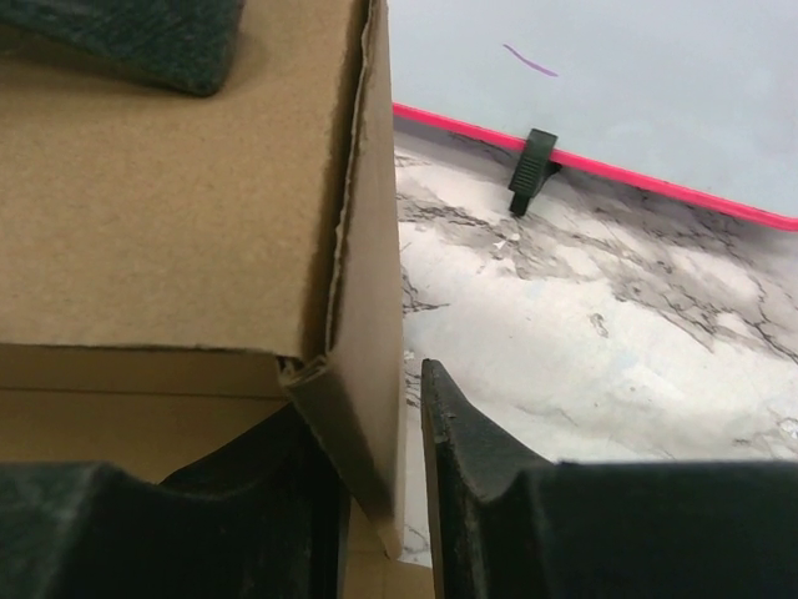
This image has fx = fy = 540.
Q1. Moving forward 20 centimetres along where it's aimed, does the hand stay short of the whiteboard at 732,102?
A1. No.

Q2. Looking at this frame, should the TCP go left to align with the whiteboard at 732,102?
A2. No.

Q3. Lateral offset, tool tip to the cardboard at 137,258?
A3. Left 1.9 centimetres.

